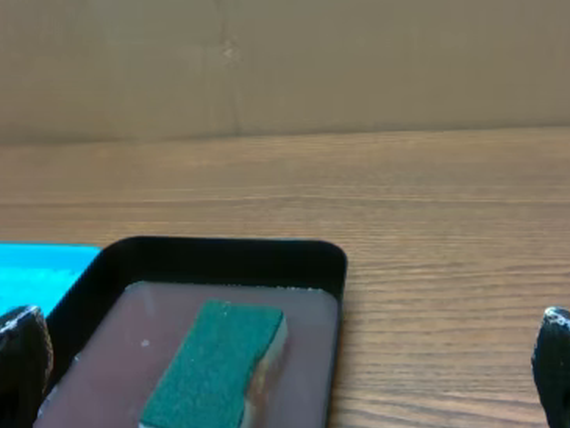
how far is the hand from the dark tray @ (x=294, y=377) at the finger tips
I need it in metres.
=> 0.233 metres
